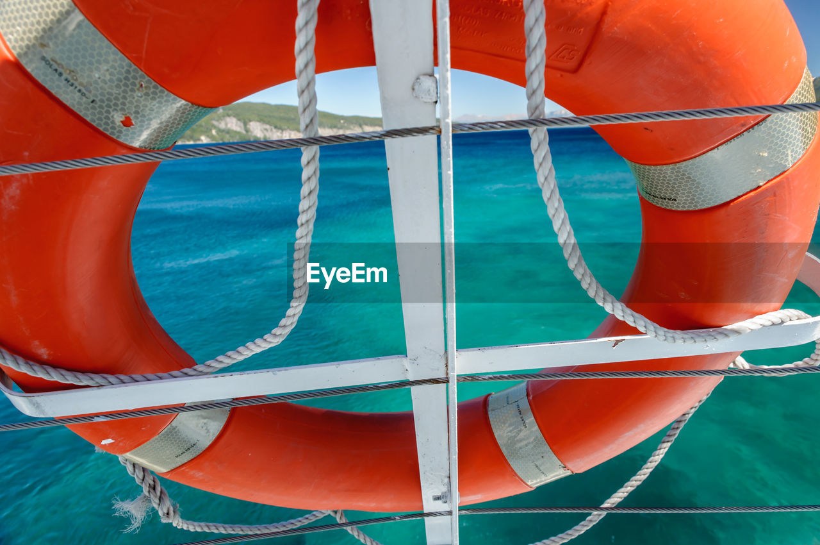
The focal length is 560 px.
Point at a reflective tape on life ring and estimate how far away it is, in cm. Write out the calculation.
Pixel: (733, 161)
Endpoints: (649, 201), (817, 119)
Span in the image = √((817 - 649)² + (201 - 119)²) = 187 px
True span ≈ 14.5 cm
Distance from the camera = focal length × true span / span in the image = 560 × 14.5 / 187 = 43.4 cm
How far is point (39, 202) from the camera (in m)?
0.413
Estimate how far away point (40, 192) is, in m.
0.412
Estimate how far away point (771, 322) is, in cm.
44.1
